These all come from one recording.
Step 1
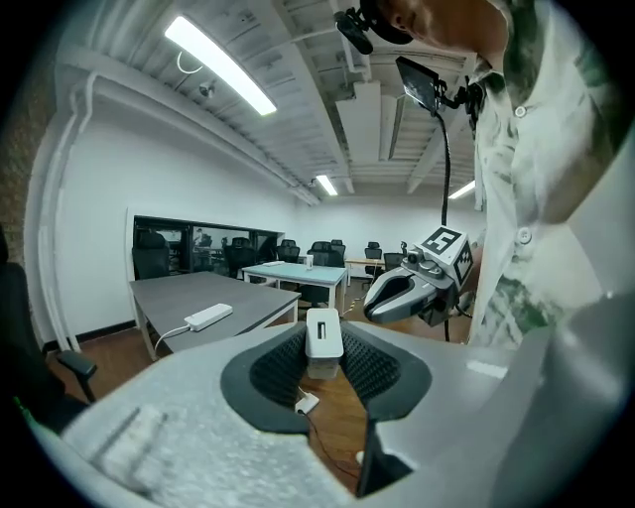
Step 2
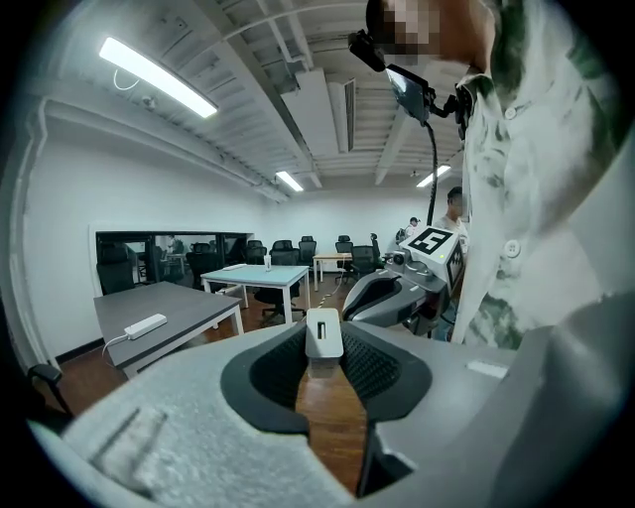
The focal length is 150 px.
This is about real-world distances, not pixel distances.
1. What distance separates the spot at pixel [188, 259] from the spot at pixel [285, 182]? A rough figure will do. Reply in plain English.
My estimate is 3.0 m.
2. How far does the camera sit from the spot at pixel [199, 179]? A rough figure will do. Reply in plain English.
About 2.1 m from the camera.
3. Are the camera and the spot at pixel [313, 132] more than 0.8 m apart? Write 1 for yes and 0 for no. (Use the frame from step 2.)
1
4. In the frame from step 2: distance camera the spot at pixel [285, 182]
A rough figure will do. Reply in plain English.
Approximately 3.8 m.
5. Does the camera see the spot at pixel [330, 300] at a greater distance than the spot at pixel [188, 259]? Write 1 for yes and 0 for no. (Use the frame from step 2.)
1
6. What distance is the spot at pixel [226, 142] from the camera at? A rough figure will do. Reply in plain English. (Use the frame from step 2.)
Roughly 2.0 m from the viewpoint.
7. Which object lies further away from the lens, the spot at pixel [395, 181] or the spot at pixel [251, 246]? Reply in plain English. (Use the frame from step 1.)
Probably the spot at pixel [395, 181].
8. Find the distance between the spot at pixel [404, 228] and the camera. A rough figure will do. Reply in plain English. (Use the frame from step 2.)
The spot at pixel [404, 228] sits about 3.6 m away.
